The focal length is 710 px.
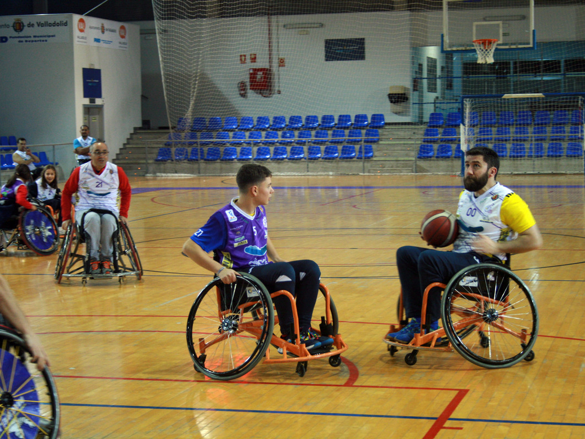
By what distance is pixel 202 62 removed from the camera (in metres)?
20.8

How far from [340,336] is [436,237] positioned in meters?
0.75

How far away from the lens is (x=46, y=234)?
778cm

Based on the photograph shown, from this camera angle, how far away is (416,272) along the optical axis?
148 inches

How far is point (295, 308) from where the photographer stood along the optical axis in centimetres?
349

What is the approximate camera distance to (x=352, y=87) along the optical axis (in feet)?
69.7

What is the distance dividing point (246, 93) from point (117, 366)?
18.2 m

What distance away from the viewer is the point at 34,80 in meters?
20.5

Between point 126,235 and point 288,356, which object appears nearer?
point 288,356

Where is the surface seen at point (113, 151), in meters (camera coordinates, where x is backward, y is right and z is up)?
(-21.99, -5.57, 2.12)

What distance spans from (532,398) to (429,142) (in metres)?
17.0

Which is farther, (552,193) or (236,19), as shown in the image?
(236,19)

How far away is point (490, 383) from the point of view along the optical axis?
339cm

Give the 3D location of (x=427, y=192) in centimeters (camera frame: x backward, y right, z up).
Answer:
(-1401, 268, 54)

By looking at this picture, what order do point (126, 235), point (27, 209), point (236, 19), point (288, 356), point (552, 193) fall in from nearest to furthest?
1. point (288, 356)
2. point (126, 235)
3. point (27, 209)
4. point (552, 193)
5. point (236, 19)

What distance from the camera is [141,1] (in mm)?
22986

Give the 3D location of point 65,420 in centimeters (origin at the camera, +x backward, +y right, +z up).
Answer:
(-303, -97, -86)

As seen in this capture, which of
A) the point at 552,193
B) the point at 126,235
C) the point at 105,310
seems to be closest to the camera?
the point at 105,310

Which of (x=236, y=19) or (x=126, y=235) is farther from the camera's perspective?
(x=236, y=19)

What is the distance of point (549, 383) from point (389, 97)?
18.2 metres

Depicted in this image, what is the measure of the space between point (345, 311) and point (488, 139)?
49.3ft

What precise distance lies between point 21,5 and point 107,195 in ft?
59.8

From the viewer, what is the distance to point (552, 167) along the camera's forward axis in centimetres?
1841
